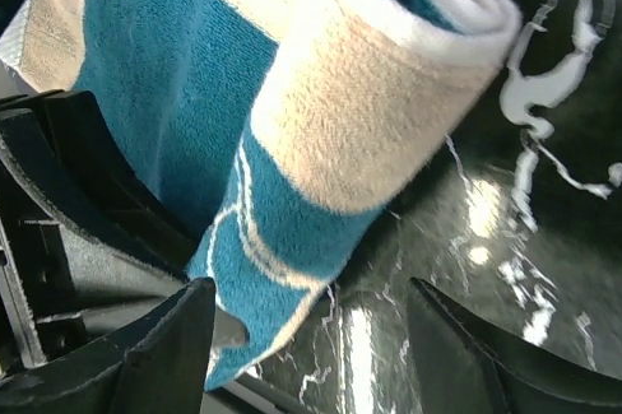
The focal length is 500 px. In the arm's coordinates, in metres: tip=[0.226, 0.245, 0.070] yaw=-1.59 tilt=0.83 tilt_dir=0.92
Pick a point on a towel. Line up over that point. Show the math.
Towel: at (370, 47)
Where the gripper would land: (414, 228)
Offset right in the picture: about 0.017 m, after correcting for the viewing angle (in raw pixels, the point is left of the landing spot)
Offset up in the picture: about 0.069 m
Picture right, in the arm's axes = (cos(yaw), sin(yaw)) = (cos(-1.59), sin(-1.59)) = (-0.019, -1.000)
Picture up, in the arm's axes = (-sin(yaw), cos(yaw)) = (1.000, -0.019)
Move = offset right * picture right + offset up * picture up = 0.017 * (-0.019, -1.000) + 0.069 * (1.000, -0.019) = (0.069, -0.018) m
New position = tip + move = (0.226, 0.245) + (0.069, -0.018) = (0.295, 0.227) m
Length of the move = sqrt(0.069^2 + (-0.018)^2) = 0.071 m
Already lined up (within 0.02 m)? 0.071 >= 0.02, so no
